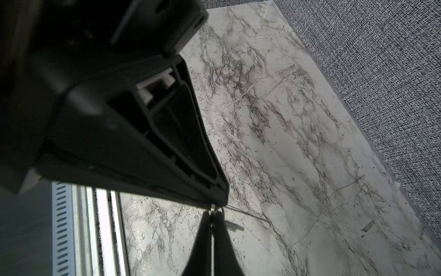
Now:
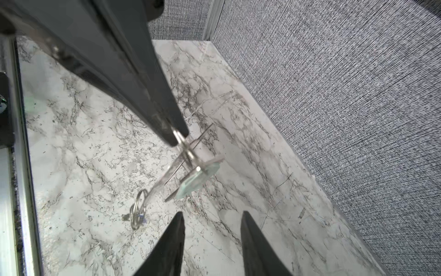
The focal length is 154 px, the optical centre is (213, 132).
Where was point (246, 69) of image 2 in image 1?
[317, 34]
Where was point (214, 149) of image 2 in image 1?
[263, 137]
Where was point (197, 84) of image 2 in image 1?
[251, 59]
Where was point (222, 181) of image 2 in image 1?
[269, 173]
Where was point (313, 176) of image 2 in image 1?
[398, 183]
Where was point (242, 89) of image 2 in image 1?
[308, 62]
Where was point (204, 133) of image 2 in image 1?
[254, 117]
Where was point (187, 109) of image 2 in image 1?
[237, 90]
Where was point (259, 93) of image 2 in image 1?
[332, 67]
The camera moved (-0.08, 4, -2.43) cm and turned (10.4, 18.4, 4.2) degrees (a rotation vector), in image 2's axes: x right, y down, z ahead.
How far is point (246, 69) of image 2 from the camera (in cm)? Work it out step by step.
Match in image 1: (317, 34)
Lens distortion: small, but non-square pixels can throw off triangulation
Depth by eye ≈ 73.7 cm
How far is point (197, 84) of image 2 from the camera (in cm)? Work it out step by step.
Match in image 1: (251, 59)
Lens distortion: small
Without the rotation = (251, 59) rotated by (-10.4, -18.4, -4.2) degrees = (196, 92)
Shift in y = 92 - 84 = 8 px, too small to triangulate
Depth by eye ≈ 61.2 cm
